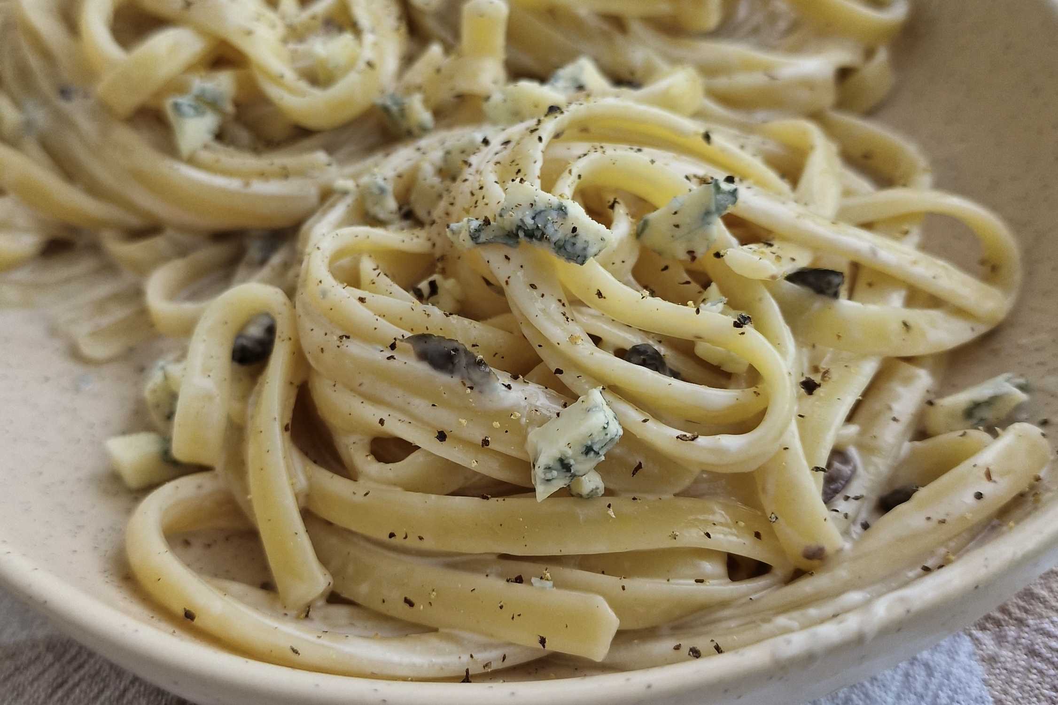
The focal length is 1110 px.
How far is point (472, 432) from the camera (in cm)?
17.0
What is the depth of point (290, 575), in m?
0.173
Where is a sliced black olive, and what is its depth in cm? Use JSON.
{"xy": [452, 359], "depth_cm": 17.0}
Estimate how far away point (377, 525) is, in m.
0.175
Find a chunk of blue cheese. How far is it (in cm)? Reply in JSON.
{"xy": [535, 224], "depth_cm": 16.7}
